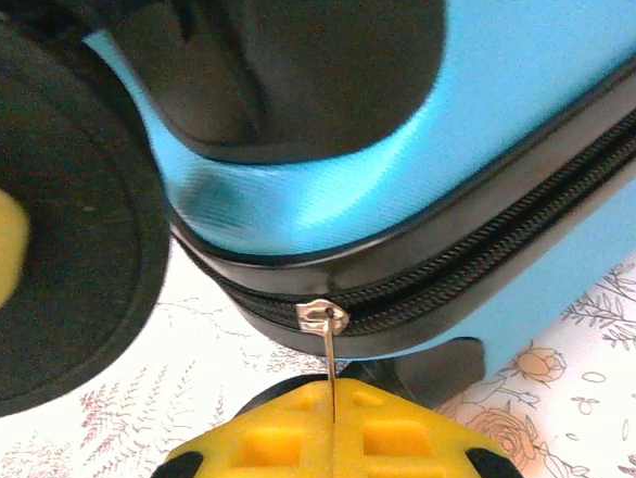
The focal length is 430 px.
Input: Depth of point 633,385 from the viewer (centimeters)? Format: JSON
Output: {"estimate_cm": 16.9}
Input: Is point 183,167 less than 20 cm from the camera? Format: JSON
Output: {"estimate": true}
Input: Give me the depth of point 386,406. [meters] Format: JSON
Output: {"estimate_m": 0.076}
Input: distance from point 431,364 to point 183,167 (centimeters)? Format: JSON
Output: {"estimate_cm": 9.1}
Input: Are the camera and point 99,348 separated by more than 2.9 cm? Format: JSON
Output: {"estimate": true}
